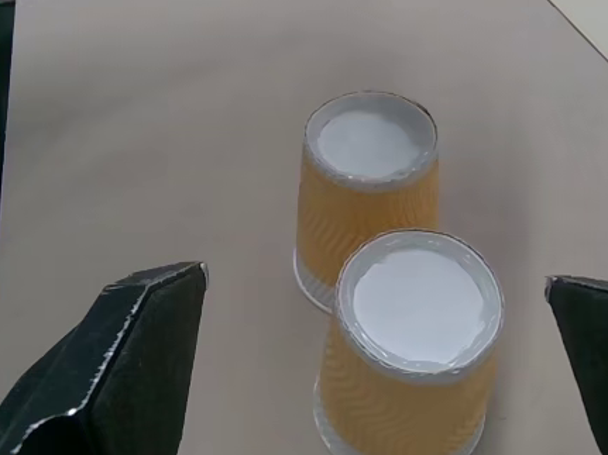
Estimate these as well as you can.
Question: If I'm looking through this camera, how far away is the surface at [309, 151]?
Answer: 8.3 in

Question: What's the depth of the surface at [432, 162] in this frame?
Answer: 8.2 in

Question: If I'm looking through this camera, how far away is the surface at [164, 233]?
Answer: 11.6 in

Question: Depth estimate for the surface at [488, 317], please.
Answer: 6.5 in

Question: Estimate the true distance between the surface at [364, 235] and the surface at [164, 233].
Answer: 5.0 in

Question: How much distance separates the camera from the surface at [17, 283]?
Answer: 10.9 in

Question: Of the surface at [364, 235] and the surface at [425, 75], which sits deeper in the scene?
Answer: The surface at [425, 75]

